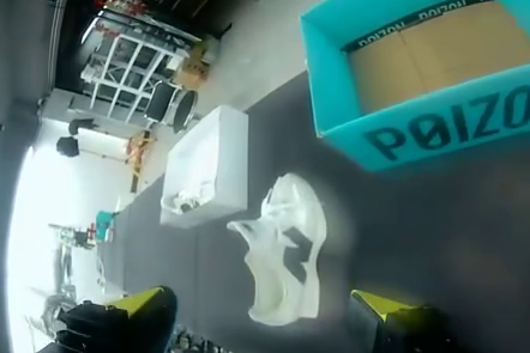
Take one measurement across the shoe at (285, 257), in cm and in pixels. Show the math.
Actual size ≈ 23.6 cm
Edge pixels: (269, 192), (300, 316)
Size in the image = √((300 − 269)² + (316 − 192)²) = 128 px
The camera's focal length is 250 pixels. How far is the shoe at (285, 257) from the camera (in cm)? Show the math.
Distance = focal length × actual size / size in the image = 250 × 23.6 / 128 = 46.1 cm
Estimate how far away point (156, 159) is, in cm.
401.9
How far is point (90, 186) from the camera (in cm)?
400.4
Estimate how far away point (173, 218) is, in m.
0.77
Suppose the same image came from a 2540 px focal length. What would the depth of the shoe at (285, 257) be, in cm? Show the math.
Distance = focal length × actual size / size in the image = 2540 × 23.6 / 128 = 468.3 cm
